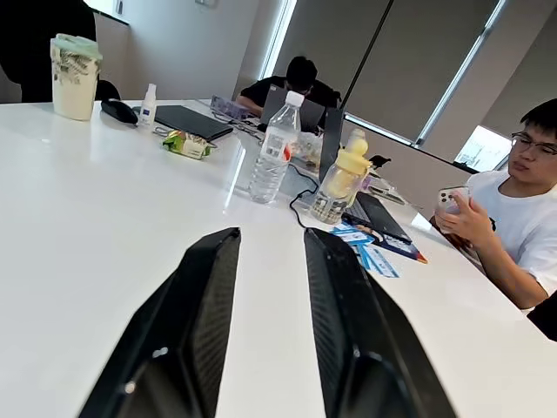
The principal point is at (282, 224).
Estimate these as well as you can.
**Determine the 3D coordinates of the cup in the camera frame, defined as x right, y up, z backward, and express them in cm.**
(-40.7, 32.7, -51.9)

